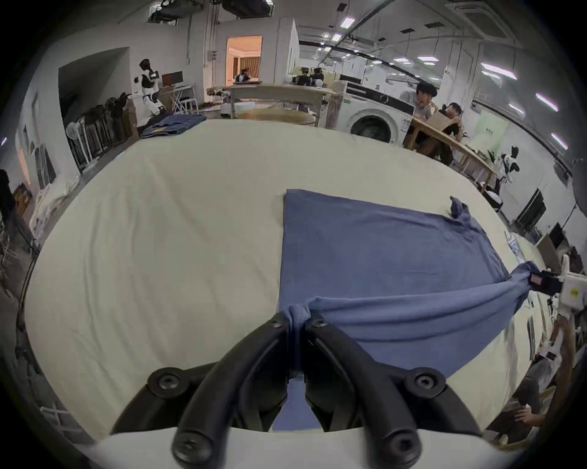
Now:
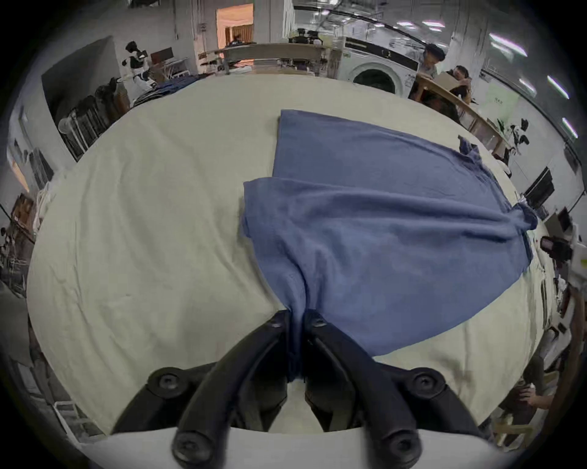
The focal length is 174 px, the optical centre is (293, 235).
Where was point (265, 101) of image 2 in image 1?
[270, 167]
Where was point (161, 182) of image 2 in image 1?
[175, 265]
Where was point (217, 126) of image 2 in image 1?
[224, 200]
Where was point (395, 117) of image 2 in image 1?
[392, 181]
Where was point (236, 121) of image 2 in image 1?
[242, 196]
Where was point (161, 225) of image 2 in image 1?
[181, 315]
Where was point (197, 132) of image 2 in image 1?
[205, 204]
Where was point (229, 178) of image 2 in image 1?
[240, 275]
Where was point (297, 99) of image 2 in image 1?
[300, 167]
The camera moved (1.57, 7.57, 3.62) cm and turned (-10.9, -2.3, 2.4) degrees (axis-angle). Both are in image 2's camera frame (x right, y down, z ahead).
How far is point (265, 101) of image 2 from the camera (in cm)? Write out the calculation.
In image 1: (270, 167)
Lens distortion: too large to triangulate
Estimated depth ≈ 31.0 cm
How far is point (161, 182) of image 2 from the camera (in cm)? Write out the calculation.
In image 1: (175, 265)
Lens distortion: too large to triangulate
Estimated depth ≈ 17.4 cm
